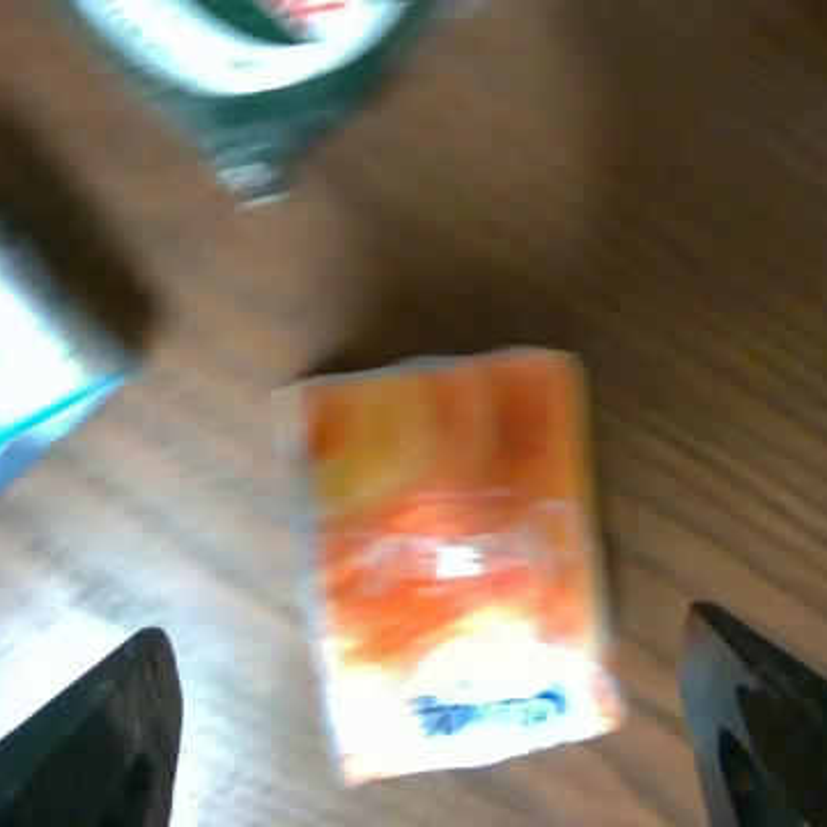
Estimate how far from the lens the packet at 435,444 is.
Roughly 12.8 centimeters.
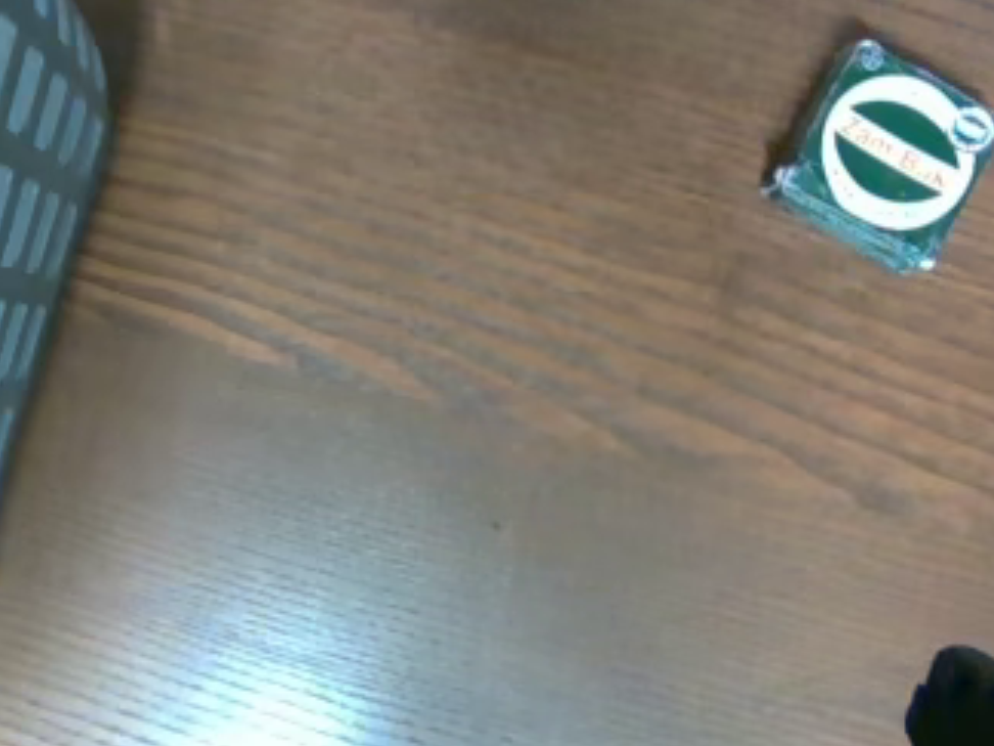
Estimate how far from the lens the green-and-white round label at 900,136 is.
Roughly 35.7 centimeters.
